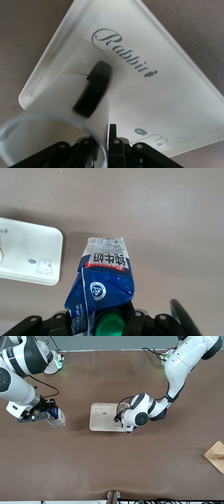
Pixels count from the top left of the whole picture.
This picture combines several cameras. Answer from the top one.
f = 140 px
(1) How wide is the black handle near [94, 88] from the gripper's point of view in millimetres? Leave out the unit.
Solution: 19
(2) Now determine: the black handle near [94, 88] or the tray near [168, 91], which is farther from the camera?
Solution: tray
